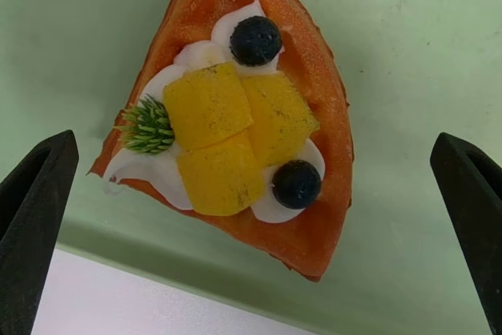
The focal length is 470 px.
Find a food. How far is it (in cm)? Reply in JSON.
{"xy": [239, 34], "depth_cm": 11.8}
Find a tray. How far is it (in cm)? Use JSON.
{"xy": [487, 10], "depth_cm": 15.3}
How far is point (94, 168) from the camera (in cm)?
15.9
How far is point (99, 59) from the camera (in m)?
0.167
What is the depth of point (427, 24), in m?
0.156
